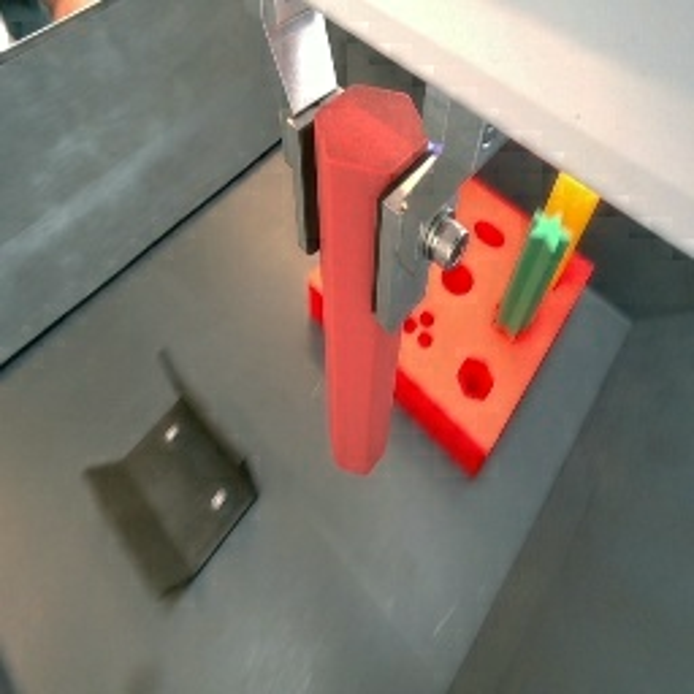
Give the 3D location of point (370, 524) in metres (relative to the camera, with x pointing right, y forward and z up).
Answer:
(0.029, 0.403, -0.127)

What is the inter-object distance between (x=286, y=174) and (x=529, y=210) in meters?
0.331

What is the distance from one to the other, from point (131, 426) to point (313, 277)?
22.5cm

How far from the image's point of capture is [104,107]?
51.0 centimetres

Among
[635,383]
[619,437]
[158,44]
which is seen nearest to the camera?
[619,437]

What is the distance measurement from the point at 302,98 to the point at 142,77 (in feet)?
1.666

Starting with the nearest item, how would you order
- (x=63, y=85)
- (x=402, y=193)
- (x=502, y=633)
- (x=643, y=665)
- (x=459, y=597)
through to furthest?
(x=402, y=193) < (x=643, y=665) < (x=502, y=633) < (x=459, y=597) < (x=63, y=85)

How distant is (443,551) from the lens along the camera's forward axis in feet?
1.289

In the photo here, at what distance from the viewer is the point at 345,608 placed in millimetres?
373

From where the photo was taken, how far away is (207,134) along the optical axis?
0.574 metres

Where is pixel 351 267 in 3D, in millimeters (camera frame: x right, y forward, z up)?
(4, 139, 20)

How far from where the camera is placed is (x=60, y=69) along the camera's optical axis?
487 millimetres

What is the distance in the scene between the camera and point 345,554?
392 mm

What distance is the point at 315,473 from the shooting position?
0.424 metres

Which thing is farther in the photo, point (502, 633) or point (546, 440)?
point (546, 440)

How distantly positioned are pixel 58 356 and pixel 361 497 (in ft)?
1.189

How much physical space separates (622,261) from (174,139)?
0.562 m

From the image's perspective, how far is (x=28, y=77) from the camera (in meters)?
0.473

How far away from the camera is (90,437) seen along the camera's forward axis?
43.6 centimetres

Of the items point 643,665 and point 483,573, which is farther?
point 483,573

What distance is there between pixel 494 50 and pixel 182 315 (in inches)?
18.87

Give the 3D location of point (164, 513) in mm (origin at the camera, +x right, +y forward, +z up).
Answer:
(-166, 399, -119)

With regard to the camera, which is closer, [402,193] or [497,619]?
[402,193]
